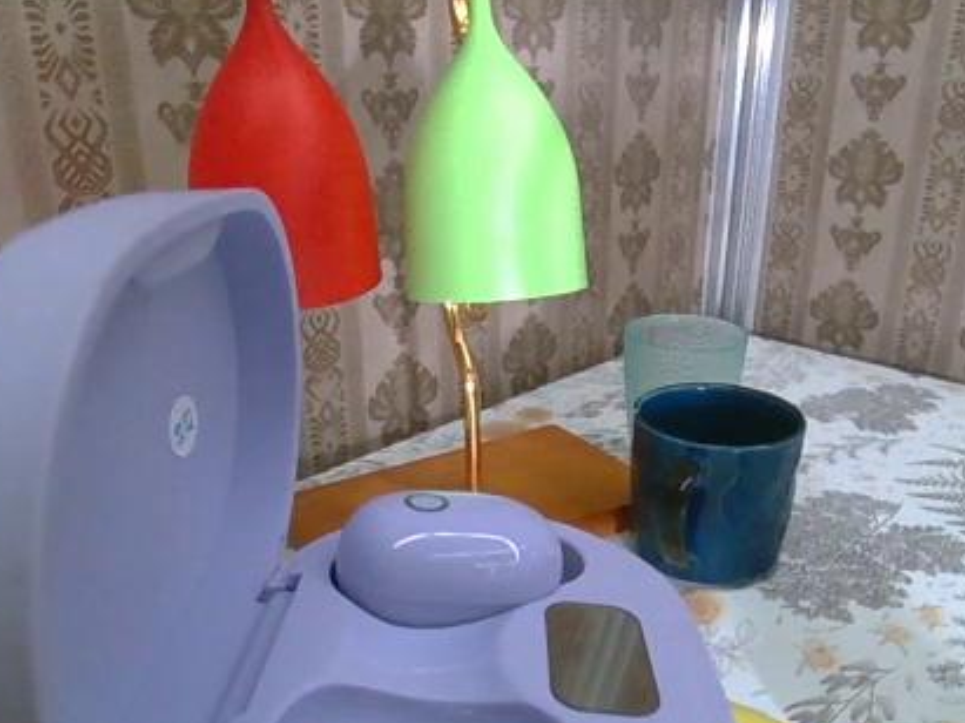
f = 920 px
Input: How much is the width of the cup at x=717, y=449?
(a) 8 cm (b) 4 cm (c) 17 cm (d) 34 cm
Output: a
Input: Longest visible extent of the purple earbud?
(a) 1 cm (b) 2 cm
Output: b
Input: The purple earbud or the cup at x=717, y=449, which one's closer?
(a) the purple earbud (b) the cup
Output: a
